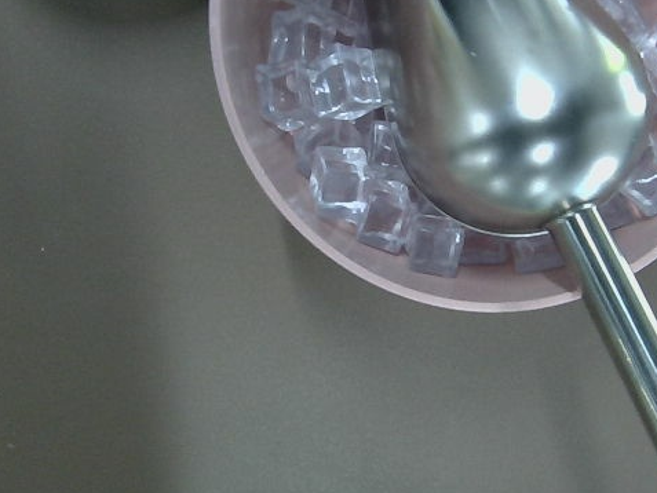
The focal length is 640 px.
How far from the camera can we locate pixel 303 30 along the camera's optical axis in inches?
10.03

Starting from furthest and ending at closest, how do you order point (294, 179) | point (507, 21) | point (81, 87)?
1. point (81, 87)
2. point (294, 179)
3. point (507, 21)

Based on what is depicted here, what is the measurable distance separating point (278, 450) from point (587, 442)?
0.527ft

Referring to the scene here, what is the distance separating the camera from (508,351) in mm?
324

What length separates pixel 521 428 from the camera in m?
0.33

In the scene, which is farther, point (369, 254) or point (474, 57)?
point (369, 254)

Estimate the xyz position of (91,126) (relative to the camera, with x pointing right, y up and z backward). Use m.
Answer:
(-0.113, 0.058, -0.312)

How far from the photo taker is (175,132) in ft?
1.03

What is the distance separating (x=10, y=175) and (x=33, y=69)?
0.169ft

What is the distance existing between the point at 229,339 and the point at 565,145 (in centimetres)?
18.8

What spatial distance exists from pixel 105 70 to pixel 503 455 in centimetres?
27.6

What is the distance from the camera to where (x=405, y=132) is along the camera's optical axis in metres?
0.24

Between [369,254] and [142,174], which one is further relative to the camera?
[142,174]

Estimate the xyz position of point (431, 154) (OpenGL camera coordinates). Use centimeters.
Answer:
(3.8, 3.3, -22.9)

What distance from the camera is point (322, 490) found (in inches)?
12.92

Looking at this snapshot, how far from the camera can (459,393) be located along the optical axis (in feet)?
1.07

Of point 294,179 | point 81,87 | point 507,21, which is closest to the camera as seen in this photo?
point 507,21

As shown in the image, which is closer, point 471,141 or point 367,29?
point 471,141

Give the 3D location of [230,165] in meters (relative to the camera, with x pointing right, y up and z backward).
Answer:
(-0.048, 0.040, -0.314)

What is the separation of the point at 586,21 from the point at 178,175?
0.20 m

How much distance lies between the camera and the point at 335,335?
12.67 inches

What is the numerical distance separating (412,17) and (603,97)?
75 mm

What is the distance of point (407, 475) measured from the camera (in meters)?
0.33
